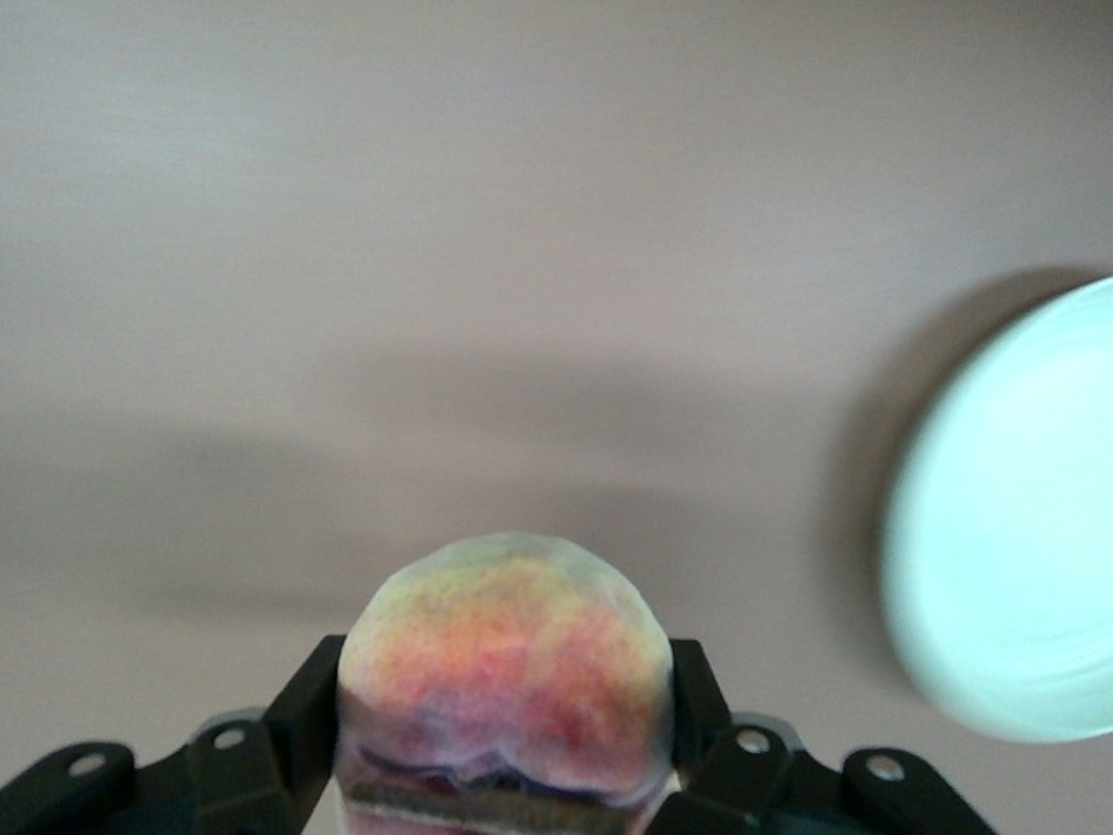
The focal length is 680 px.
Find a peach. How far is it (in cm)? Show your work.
Location: (508, 661)
Opposite edges: (341, 655), (669, 678)
Size in pixels = sqrt((669 - 341)**2 + (678 - 655)**2) = 329 px
Real size ~ 6.5 cm
Depth = focal length * real size / size in pixels = 680 * 6.5 / 329 = 13.4 cm
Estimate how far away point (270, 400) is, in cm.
25.9
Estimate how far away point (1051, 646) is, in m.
0.336
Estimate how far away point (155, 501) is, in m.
0.259
